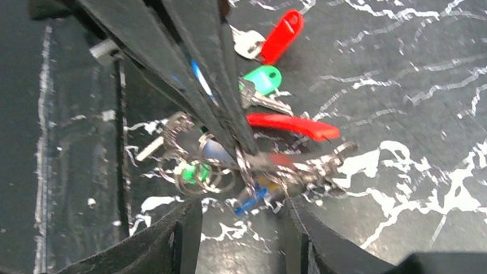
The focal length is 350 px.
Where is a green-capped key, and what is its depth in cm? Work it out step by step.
Position in the image: (267, 77)
Opposite edges: (255, 87), (274, 67)
Apparent size = √((274 - 255)² + (87 - 67)²) = 28 px
Physical size ≈ 2.2 cm
Depth = focal length · physical size / apparent size = 350 · 2.2 / 28 = 27.5 cm
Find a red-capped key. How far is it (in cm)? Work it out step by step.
Position in the image: (285, 31)
Opposite edges: (261, 63), (299, 13)
Apparent size = √((299 - 261)² + (63 - 13)²) = 63 px
Physical size ≈ 4.7 cm
Depth = focal length · physical size / apparent size = 350 · 4.7 / 63 = 26.1 cm
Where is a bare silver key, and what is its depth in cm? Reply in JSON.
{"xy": [250, 41], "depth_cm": 29.3}
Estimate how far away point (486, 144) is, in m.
0.246
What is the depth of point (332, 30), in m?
0.287
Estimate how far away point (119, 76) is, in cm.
30.9
